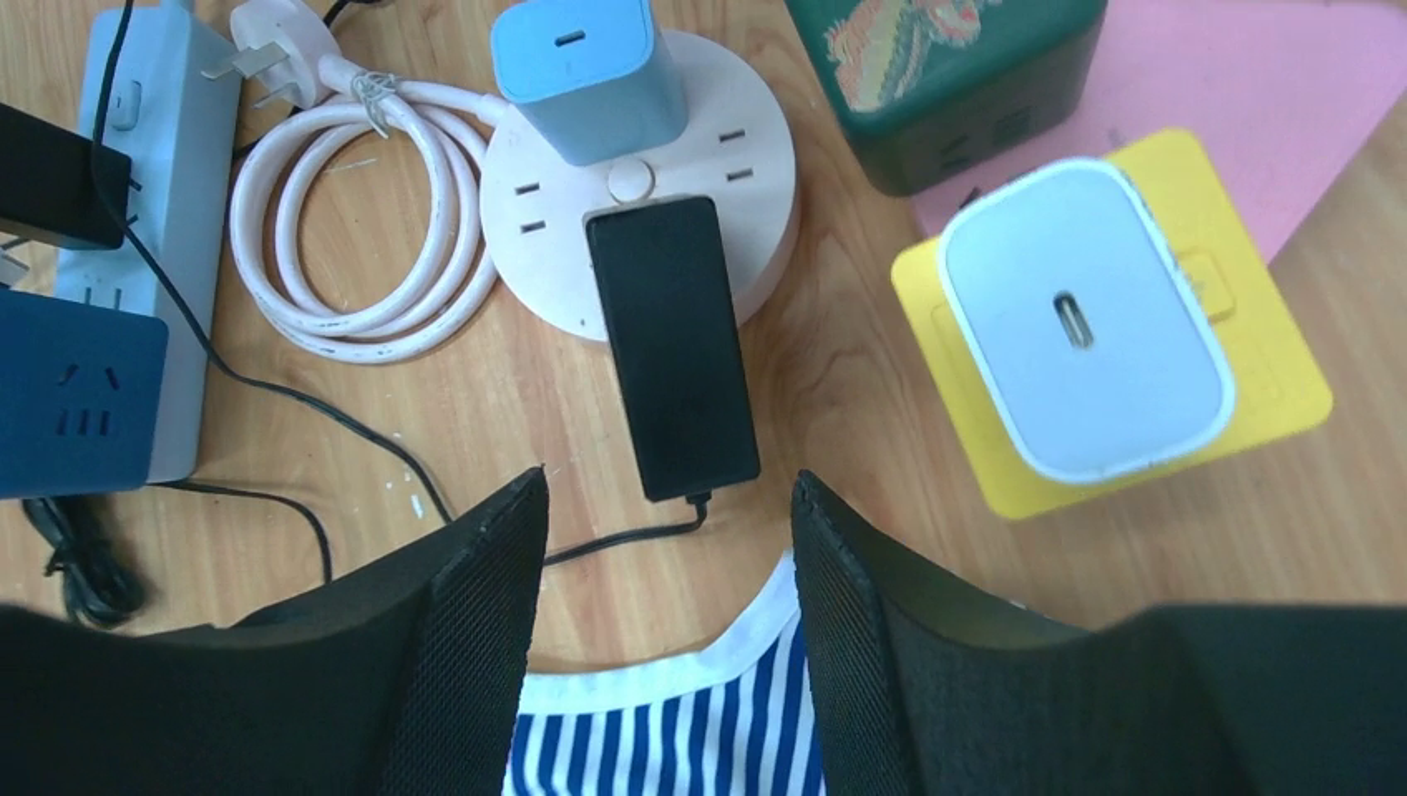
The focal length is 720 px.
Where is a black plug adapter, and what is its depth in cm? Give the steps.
Position in the image: (657, 241)
Edge pixels: (647, 204), (709, 490)
Size in pixels = √((709 - 647)² + (490 - 204)²) = 293 px
True size ≈ 7.0 cm
Distance = focal length · true size / size in pixels = 720 · 7.0 / 293 = 17.2 cm
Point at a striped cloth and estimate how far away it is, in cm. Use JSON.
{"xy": [691, 725], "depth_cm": 22.1}
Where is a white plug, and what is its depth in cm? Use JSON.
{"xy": [286, 42], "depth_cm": 24.5}
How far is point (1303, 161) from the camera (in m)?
0.170
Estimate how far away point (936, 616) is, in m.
0.075
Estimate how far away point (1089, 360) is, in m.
0.096
